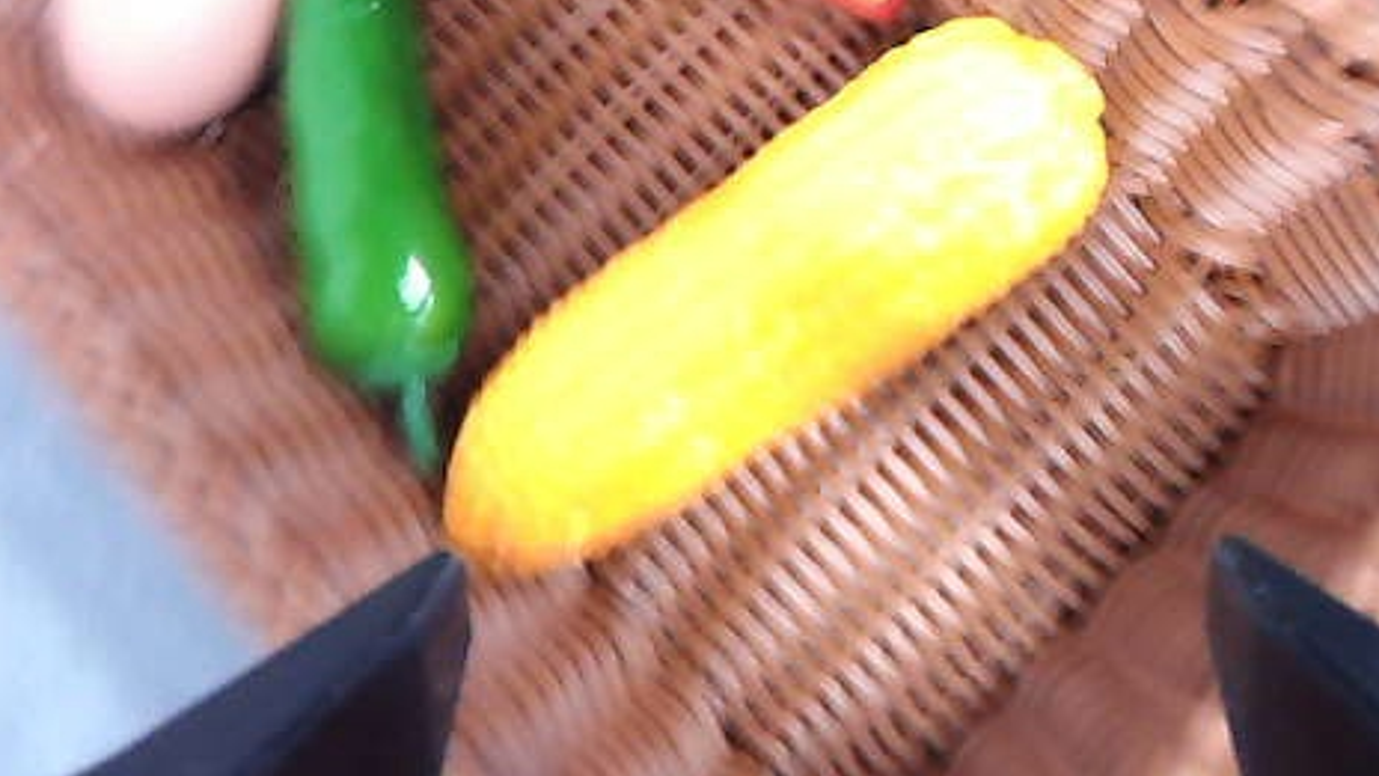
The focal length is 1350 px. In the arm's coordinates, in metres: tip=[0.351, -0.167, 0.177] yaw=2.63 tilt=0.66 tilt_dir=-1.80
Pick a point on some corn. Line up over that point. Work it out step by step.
Corn: at (777, 286)
Where the gripper would land: (1006, 604)
Gap right in the image ≈ -0.031 m
Gap up in the image ≈ 0.051 m
Image right, in the arm's axes = (cos(yaw), sin(yaw)) = (cos(2.63), sin(2.63)) = (-0.872, 0.490)
Image up, in the arm's axes = (-sin(yaw), cos(yaw)) = (-0.490, -0.872)
Move = gap right × image right + gap up × image up = -0.031 × (-0.872, 0.490) + 0.051 × (-0.490, -0.872) = (0.002, -0.060) m
Target = tip + move = (0.351, -0.167) + (0.002, -0.060) = (0.353, -0.227) m
Length of the move = √(0.002² + (-0.060)²) = 0.060 m
Lined up before the move (within 0.02 m)? 0.060 ≥ 0.02, so no
